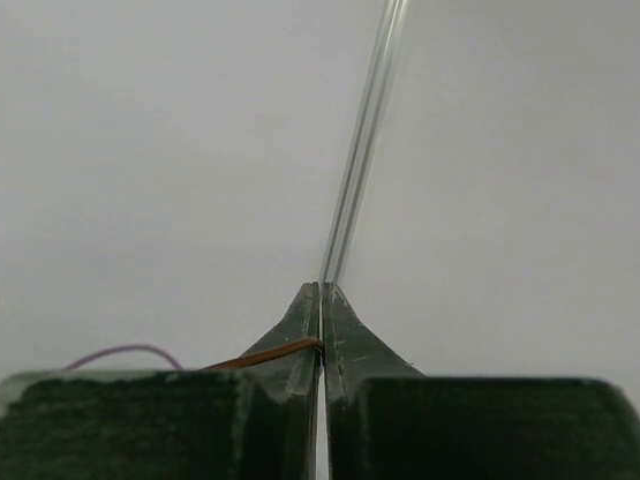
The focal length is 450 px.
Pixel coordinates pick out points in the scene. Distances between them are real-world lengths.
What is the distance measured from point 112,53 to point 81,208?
0.638 feet

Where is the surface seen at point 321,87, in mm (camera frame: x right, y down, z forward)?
(2, -238, 696)

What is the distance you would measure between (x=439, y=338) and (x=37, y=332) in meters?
0.551

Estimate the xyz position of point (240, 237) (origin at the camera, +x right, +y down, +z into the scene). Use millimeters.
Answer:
(-125, -7, 710)

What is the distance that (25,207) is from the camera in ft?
1.777

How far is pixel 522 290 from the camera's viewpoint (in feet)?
1.799

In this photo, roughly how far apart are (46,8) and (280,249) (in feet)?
1.461

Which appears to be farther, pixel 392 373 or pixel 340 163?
pixel 340 163

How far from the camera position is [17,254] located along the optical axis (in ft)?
1.815

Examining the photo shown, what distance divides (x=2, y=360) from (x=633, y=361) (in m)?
0.745

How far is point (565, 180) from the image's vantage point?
19.80 inches

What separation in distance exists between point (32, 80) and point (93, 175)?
0.123 metres

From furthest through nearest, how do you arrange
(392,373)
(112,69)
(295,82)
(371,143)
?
1. (371,143)
2. (295,82)
3. (112,69)
4. (392,373)

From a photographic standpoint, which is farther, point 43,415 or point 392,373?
point 392,373

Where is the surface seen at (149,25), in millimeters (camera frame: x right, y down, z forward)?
(-209, -263, 549)

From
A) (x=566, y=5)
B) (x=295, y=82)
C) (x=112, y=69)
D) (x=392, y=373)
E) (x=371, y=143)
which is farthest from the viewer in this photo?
(x=371, y=143)

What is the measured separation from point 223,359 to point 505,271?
18.83 inches

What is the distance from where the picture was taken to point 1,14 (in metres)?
0.475

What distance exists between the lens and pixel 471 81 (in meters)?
0.597

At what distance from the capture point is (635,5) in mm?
447

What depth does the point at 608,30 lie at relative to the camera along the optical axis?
0.466 metres

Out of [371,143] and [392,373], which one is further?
[371,143]

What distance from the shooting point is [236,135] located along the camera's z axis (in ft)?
2.135
